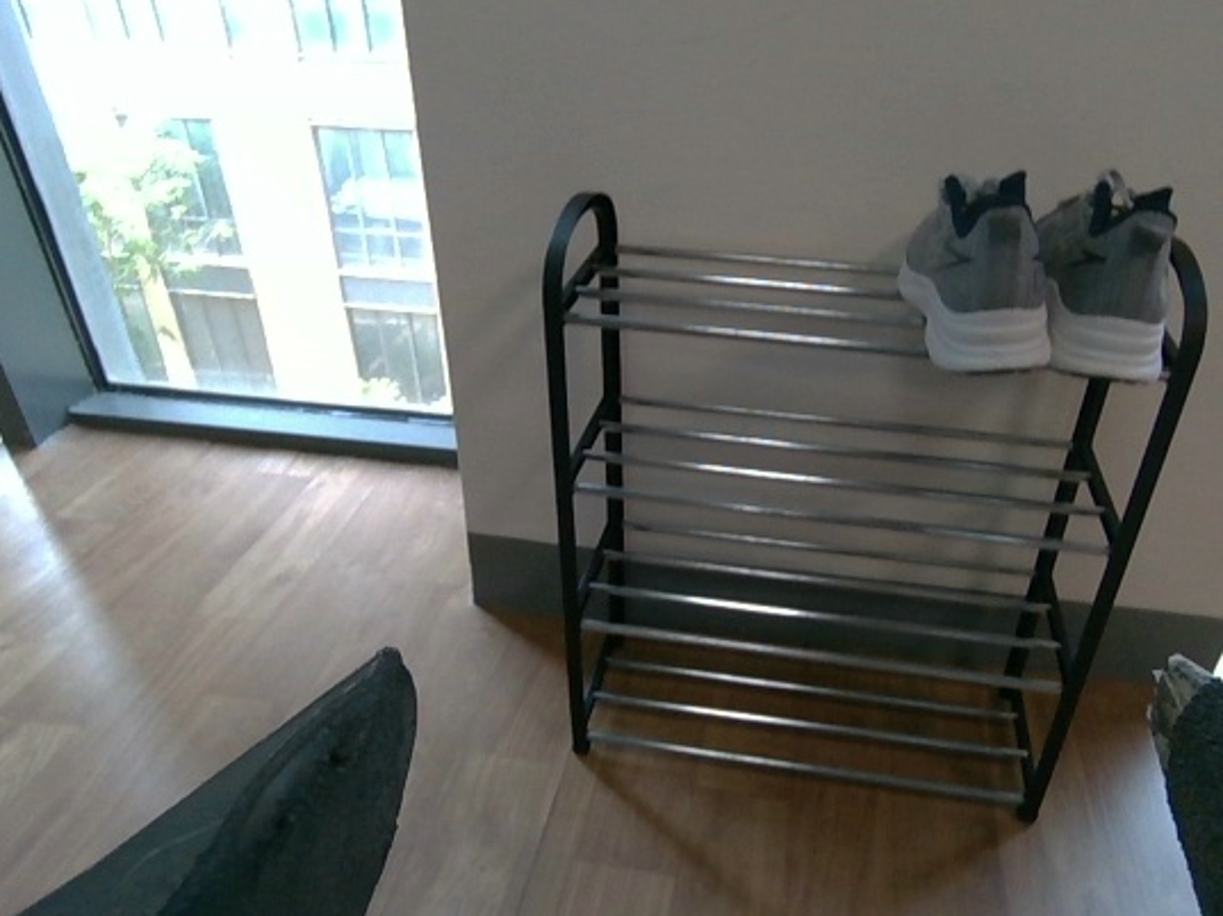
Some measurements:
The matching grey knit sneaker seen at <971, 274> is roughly 10.3 centimetres across.
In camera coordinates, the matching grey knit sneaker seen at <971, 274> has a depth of 59.9 centimetres.
